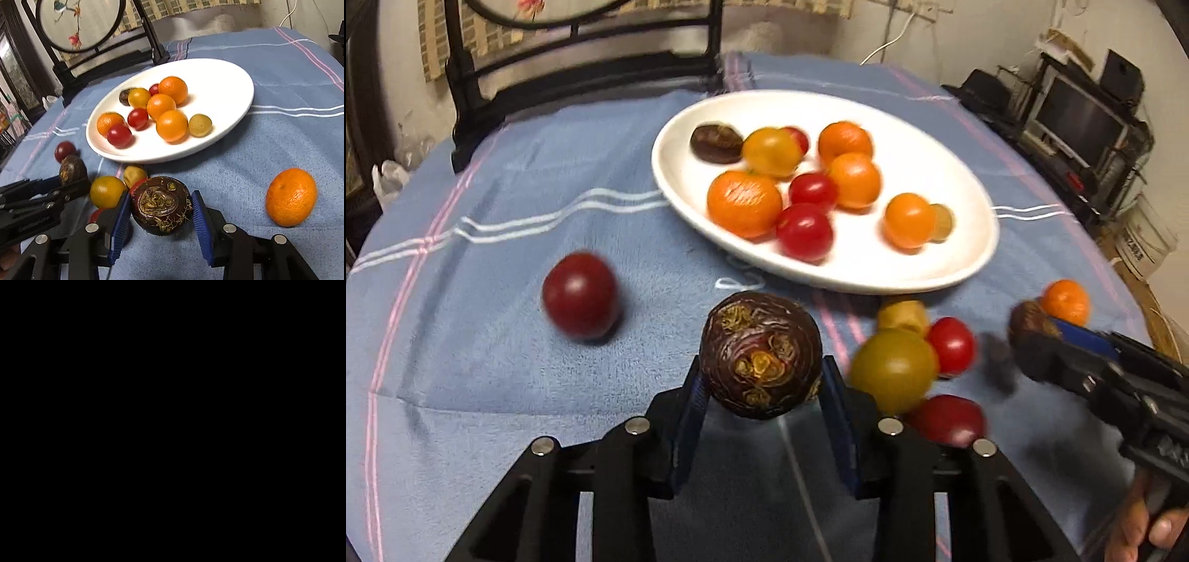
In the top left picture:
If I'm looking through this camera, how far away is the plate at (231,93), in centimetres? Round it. 24
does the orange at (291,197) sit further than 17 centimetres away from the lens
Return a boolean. false
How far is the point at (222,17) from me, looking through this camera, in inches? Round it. 33
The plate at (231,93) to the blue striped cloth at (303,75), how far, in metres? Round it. 0.16
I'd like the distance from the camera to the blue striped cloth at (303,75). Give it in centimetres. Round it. 23
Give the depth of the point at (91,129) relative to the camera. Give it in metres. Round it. 0.25
